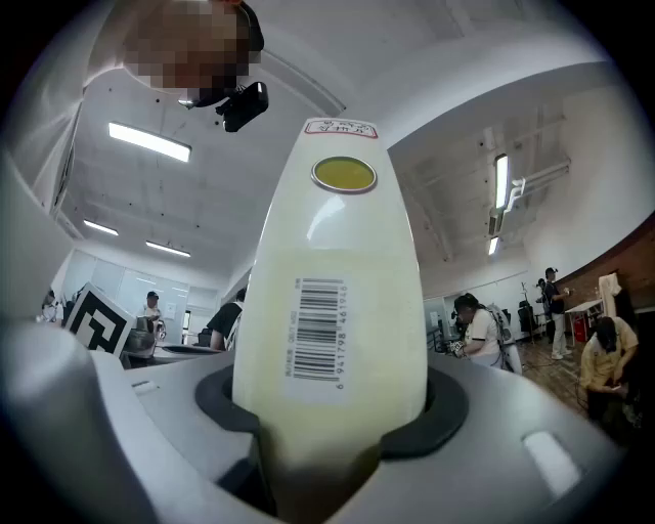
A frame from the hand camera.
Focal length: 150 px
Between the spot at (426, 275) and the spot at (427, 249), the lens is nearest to the spot at (427, 249).
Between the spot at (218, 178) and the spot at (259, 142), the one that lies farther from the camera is the spot at (218, 178).
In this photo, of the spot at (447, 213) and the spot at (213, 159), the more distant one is the spot at (447, 213).
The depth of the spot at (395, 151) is 2.5 ft.
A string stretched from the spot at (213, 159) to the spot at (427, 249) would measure 20.3 ft.
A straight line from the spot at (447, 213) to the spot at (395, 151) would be 10.9 ft long.
